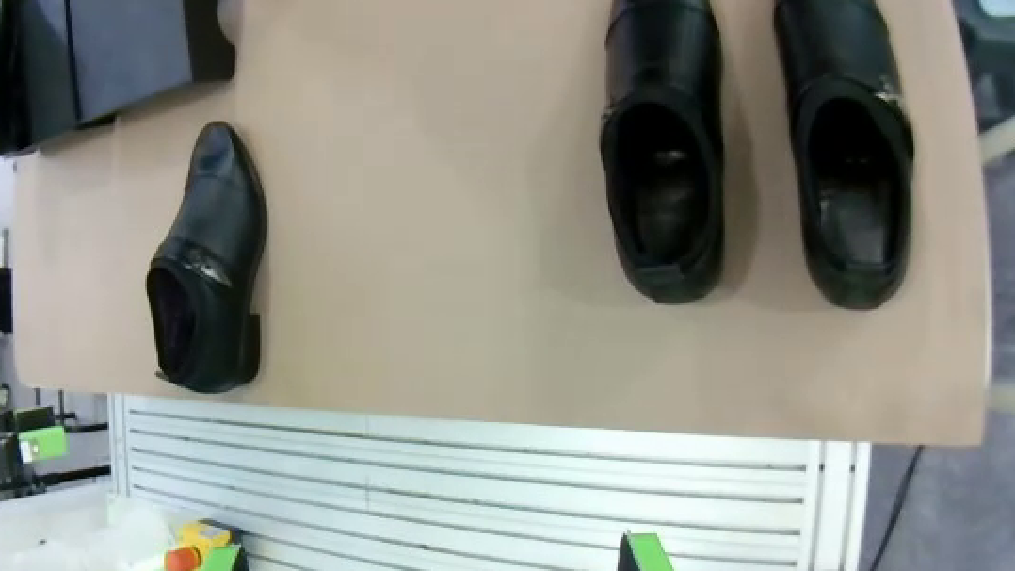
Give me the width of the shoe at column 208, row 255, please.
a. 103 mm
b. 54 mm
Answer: a.
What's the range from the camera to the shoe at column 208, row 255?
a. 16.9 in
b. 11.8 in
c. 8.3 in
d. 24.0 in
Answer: d.
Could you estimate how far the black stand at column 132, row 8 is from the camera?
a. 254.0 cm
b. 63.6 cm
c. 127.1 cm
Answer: b.
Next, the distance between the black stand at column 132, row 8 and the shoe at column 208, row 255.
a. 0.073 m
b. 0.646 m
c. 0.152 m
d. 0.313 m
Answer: d.
